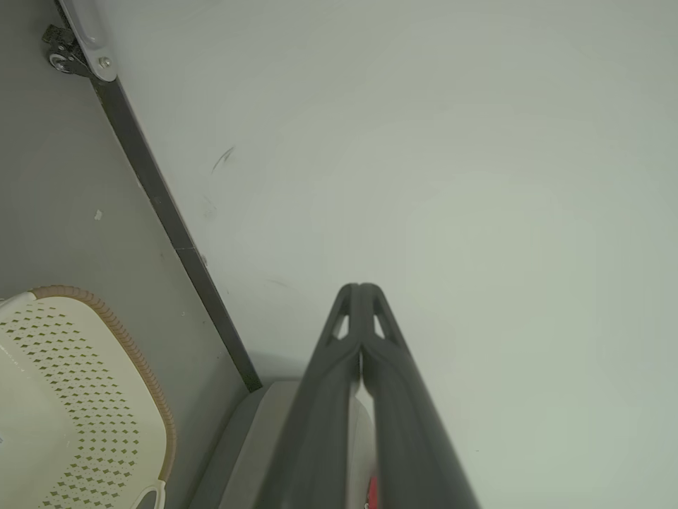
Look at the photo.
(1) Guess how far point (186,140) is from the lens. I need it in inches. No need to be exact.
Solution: Close to 23in.
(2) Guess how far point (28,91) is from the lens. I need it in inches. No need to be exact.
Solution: Close to 18in.
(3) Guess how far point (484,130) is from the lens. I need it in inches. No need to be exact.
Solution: Close to 19in.
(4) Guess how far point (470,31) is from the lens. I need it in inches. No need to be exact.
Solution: Close to 17in.
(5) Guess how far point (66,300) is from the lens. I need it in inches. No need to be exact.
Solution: Close to 14in.
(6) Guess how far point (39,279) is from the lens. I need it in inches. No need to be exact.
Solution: Close to 18in.
